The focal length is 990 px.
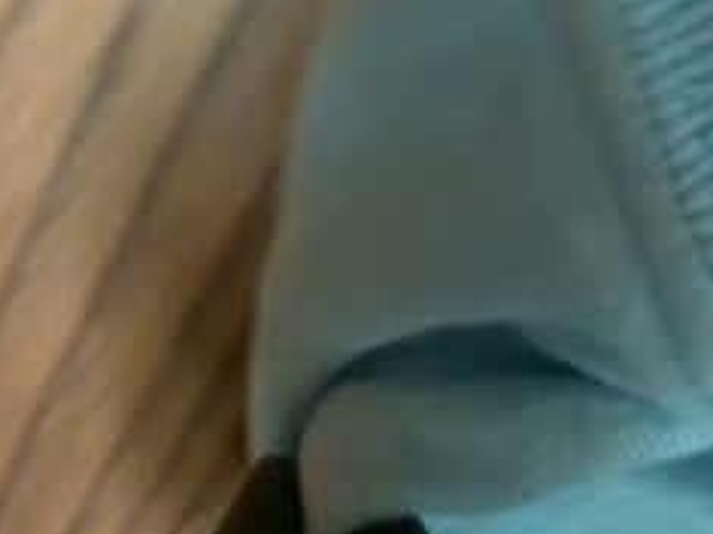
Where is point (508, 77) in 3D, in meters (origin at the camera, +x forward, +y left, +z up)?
(0.091, -0.014, 0.018)

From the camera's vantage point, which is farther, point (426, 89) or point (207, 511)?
point (207, 511)

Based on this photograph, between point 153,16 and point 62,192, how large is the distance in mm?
22

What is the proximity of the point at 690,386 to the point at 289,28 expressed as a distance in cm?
5.2

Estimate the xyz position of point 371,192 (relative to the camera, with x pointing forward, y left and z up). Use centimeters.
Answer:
(9.7, -0.1, 0.7)

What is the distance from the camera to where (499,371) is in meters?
0.103

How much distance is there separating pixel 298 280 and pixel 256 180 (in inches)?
0.44

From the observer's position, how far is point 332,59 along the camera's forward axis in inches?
3.64

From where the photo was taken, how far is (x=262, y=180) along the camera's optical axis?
0.325 feet

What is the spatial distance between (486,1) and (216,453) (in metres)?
0.059

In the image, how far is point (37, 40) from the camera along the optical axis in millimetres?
96

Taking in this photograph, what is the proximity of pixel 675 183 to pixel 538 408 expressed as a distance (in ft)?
0.088

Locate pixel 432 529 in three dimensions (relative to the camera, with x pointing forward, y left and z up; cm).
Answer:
(11.0, -0.8, -2.8)

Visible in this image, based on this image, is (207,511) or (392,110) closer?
(392,110)

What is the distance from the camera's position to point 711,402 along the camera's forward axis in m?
0.100

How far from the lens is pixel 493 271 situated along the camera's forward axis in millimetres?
97

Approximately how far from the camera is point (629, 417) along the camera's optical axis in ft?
0.334

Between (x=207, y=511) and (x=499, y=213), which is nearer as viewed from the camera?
(x=499, y=213)

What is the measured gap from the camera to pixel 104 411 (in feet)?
0.373

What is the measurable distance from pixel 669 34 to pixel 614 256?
0.071 ft

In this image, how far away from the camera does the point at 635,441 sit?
0.335 ft
